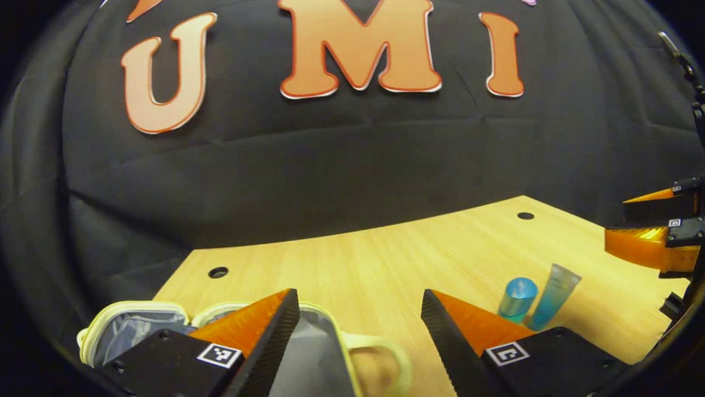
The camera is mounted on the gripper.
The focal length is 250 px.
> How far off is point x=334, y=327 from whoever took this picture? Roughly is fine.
Approx. 275 millimetres.
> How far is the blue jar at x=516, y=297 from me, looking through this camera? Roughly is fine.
Approx. 209 millimetres.
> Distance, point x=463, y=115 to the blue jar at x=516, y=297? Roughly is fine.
Approx. 526 millimetres.
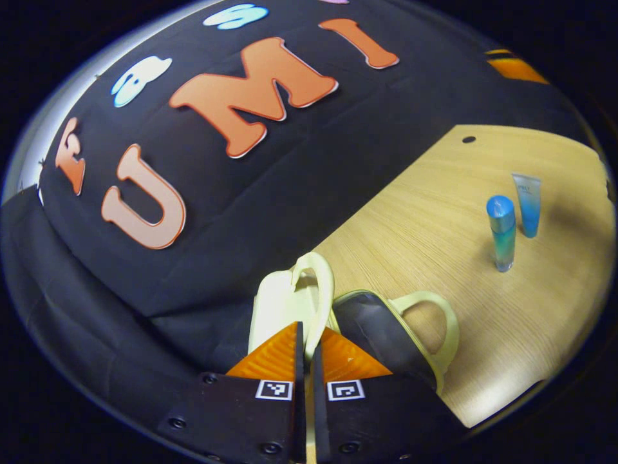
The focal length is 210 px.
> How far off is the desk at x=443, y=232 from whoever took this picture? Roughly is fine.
Approx. 384 millimetres.
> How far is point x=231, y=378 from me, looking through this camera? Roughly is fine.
Approx. 61 millimetres.
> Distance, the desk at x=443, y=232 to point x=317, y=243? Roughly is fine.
Approx. 415 millimetres.
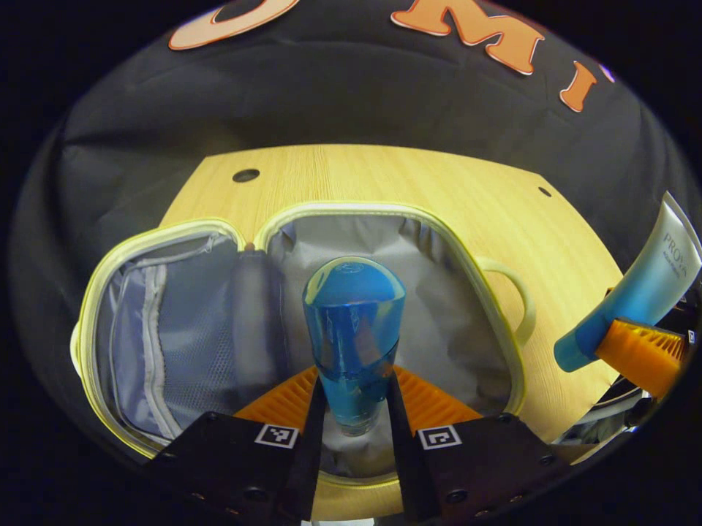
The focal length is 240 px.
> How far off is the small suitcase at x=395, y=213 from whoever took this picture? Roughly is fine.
Approx. 274 millimetres.
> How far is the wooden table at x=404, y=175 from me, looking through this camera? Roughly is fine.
Approx. 468 millimetres.
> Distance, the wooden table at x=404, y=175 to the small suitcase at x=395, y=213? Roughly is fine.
Approx. 251 millimetres.
